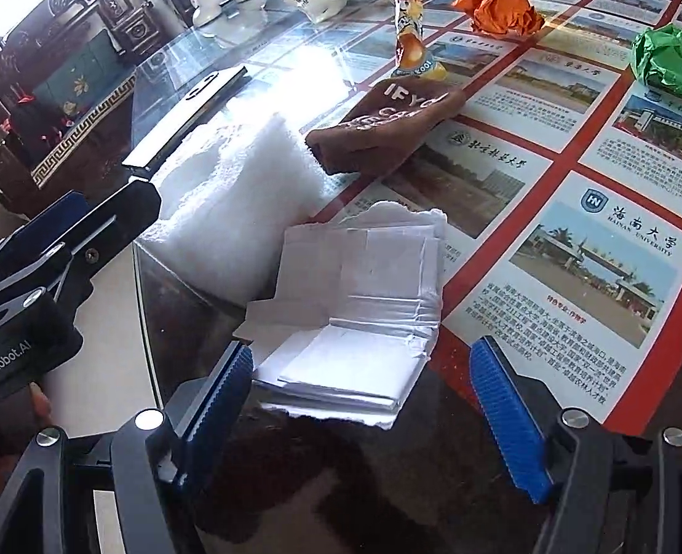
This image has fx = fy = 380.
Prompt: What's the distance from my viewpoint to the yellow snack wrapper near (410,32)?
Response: 21.2 cm.

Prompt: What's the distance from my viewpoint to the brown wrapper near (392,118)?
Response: 18.0 cm.

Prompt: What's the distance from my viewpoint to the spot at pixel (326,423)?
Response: 13.7 cm.

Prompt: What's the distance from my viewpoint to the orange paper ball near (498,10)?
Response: 19.8 cm.

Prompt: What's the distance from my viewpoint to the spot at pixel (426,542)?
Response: 10.0 cm.

